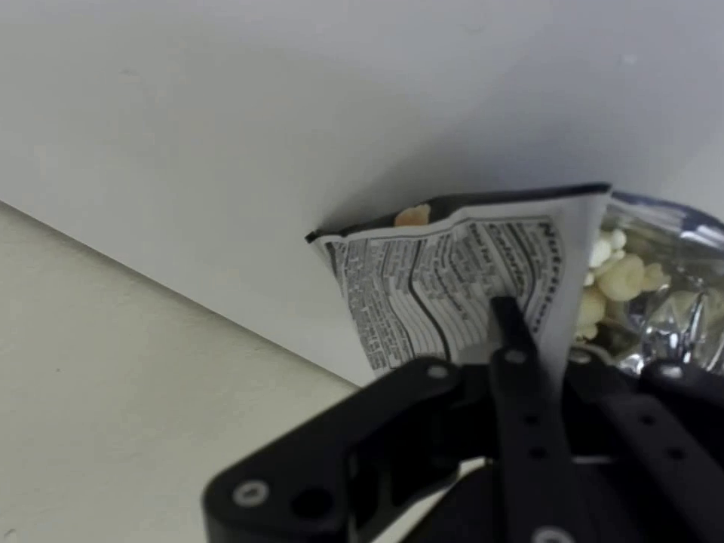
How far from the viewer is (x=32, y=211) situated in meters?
0.358

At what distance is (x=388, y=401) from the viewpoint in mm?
109

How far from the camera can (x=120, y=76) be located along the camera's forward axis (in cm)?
23.4

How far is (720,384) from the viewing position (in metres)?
0.109

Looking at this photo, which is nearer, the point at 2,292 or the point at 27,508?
the point at 27,508

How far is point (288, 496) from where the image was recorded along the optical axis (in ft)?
0.282

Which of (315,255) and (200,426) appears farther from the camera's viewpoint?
(200,426)

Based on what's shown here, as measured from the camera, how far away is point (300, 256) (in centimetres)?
29.7

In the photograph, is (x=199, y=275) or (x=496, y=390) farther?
(x=199, y=275)

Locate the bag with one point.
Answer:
(408, 279)

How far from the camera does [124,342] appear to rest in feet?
1.209

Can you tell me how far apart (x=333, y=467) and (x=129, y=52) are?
0.635 ft

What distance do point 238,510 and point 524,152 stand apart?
153 millimetres

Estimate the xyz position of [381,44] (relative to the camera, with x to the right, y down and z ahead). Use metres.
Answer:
(0.006, -0.073, 0.178)

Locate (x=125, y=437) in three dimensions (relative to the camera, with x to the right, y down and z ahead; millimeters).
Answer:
(-141, 100, 347)

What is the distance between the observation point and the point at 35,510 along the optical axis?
31.5cm

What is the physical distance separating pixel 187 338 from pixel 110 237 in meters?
0.082

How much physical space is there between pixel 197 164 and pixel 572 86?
171 millimetres
